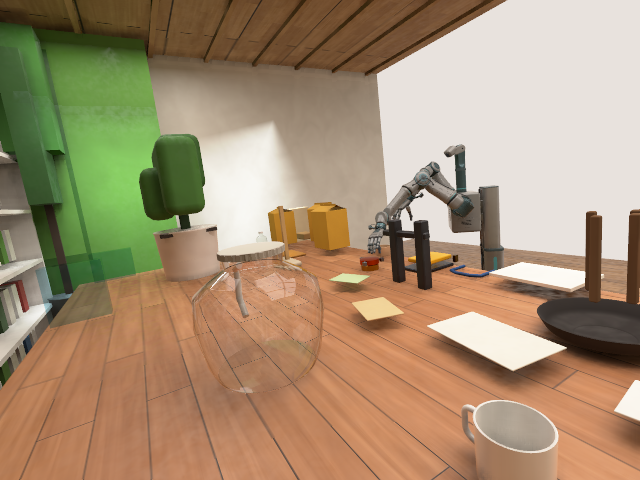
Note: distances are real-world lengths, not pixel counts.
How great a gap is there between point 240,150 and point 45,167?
2.100 metres

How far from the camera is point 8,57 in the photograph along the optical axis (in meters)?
2.538

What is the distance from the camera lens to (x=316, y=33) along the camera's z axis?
12.071ft

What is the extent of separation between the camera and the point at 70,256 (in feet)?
10.339

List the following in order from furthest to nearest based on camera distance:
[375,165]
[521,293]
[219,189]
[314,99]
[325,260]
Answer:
[375,165]
[314,99]
[219,189]
[325,260]
[521,293]

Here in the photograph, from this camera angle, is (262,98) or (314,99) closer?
(262,98)

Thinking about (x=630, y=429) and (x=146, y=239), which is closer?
(x=630, y=429)

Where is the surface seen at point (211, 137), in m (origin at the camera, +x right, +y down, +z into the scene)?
(-1.371, -1.295, 4.109)

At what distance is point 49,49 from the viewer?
2955mm

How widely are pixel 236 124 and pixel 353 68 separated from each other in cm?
204.3

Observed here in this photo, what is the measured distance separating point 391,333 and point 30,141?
322.7 centimetres

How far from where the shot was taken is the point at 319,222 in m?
2.352

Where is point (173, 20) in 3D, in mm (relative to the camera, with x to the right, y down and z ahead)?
(-1393, -2088, 3094)

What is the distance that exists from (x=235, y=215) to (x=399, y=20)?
2998 mm

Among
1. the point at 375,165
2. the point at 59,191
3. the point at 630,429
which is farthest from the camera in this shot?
the point at 375,165

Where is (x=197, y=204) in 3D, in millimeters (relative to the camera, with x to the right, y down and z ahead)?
(-715, -207, 1898)

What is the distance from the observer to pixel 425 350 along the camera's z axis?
0.915 m

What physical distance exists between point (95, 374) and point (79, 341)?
37.7cm

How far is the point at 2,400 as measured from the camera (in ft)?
2.980

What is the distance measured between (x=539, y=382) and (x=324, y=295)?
0.894m

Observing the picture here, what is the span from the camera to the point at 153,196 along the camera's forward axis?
193.1 centimetres

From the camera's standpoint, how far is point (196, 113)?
13.127 feet

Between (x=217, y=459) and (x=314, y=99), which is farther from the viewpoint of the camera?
(x=314, y=99)
